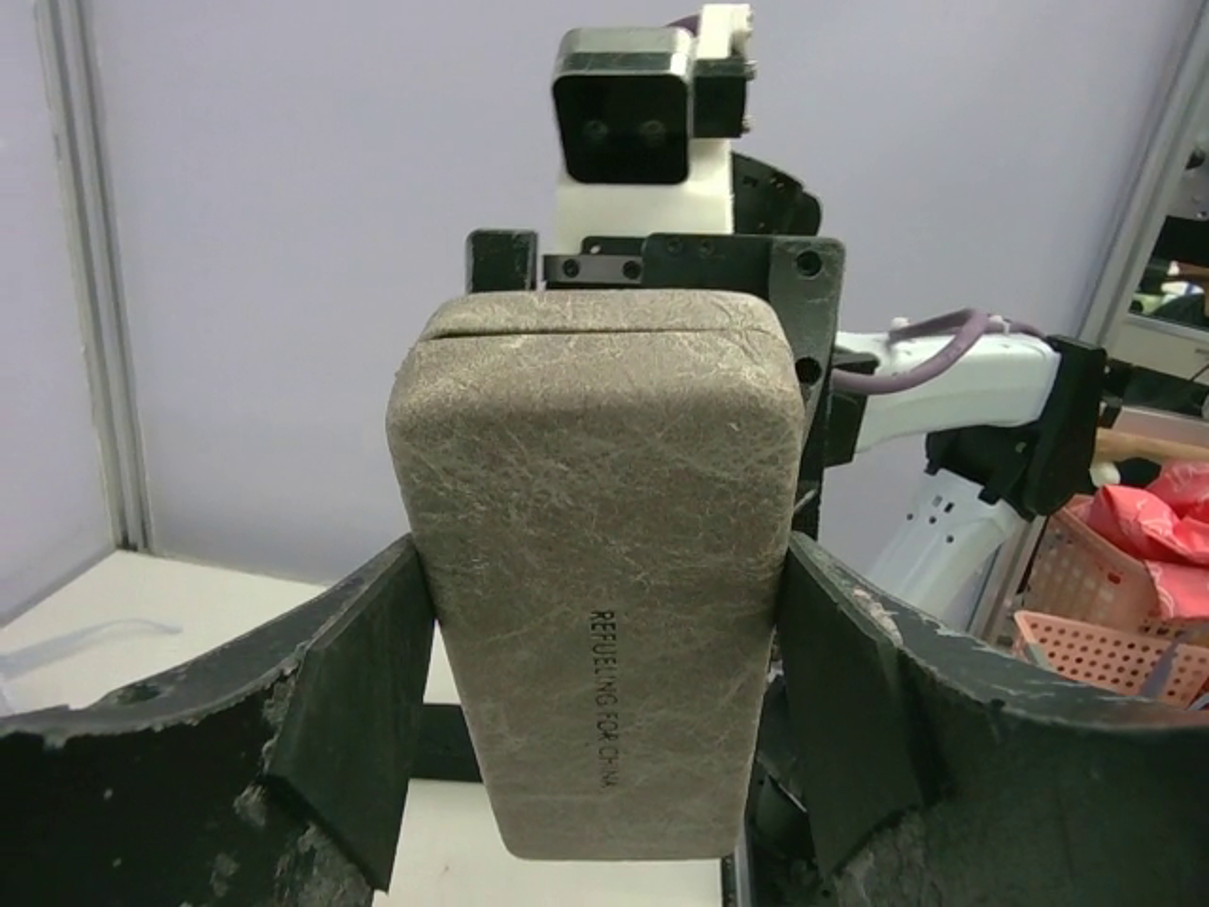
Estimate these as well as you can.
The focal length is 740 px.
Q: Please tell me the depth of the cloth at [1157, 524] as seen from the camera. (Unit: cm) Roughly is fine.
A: approximately 79 centimeters
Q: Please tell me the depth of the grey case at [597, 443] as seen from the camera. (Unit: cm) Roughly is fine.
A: approximately 11 centimeters
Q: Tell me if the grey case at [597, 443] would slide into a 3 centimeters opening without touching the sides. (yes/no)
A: no
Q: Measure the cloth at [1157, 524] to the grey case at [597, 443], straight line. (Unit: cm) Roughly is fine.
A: approximately 90 centimeters
